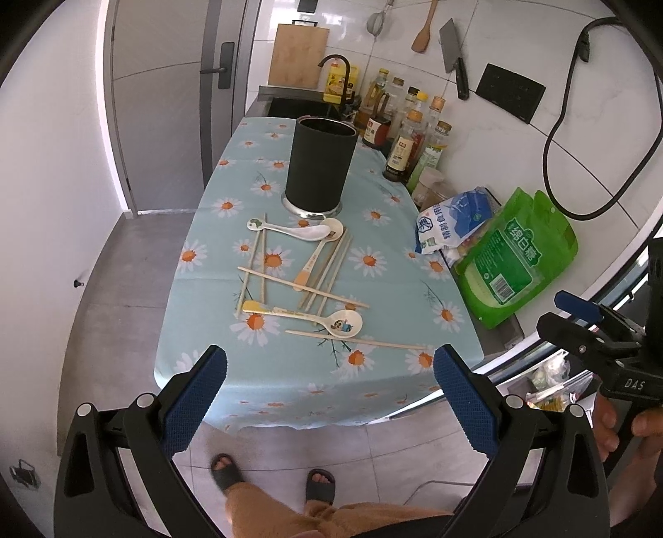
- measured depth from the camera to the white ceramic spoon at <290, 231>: 413 millimetres.
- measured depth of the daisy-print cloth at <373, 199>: 546 millimetres.
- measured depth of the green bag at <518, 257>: 323 millimetres.
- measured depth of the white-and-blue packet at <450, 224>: 454 millimetres.
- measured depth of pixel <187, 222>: 1556 millimetres.
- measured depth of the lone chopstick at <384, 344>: 327 millimetres.
